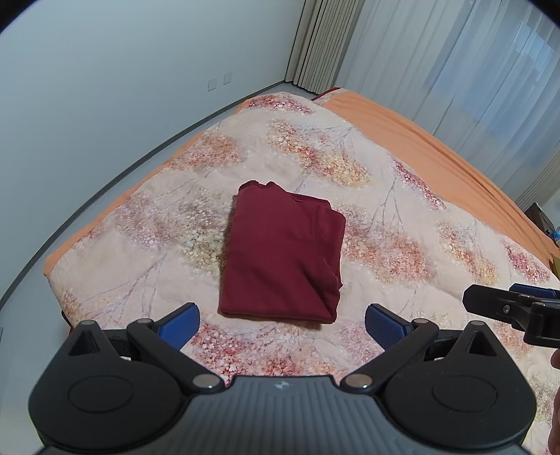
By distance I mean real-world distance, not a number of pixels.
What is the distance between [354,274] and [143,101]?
4.447 feet

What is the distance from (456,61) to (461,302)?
7.217 feet

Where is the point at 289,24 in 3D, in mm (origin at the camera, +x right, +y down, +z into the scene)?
(30, -1915, 1730)

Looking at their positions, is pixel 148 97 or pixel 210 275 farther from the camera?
pixel 148 97

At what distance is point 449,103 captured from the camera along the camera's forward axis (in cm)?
178.1

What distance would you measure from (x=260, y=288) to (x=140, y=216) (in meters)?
0.27

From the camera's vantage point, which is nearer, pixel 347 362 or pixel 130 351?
pixel 130 351

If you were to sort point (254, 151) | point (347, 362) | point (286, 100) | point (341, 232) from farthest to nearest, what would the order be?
point (286, 100)
point (254, 151)
point (341, 232)
point (347, 362)

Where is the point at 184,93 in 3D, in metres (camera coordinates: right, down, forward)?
(-0.632, -0.914, 1.352)

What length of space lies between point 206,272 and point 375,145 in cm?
62.2

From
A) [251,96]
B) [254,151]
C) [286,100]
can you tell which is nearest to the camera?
[254,151]

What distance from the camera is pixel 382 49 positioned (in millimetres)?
1766

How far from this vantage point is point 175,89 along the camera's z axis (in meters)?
1.25

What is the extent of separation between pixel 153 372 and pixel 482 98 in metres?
2.68

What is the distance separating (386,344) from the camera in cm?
11.1

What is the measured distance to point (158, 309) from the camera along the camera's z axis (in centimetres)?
36.5

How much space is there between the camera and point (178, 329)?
0.364ft

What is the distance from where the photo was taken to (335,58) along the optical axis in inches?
77.96

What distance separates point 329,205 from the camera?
0.54 meters

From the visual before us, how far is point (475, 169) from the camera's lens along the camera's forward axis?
3.876 feet

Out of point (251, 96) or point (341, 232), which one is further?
point (251, 96)

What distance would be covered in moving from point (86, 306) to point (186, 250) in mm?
208

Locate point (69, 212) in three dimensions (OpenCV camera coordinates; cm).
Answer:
(-115.1, -14.1, 101.8)
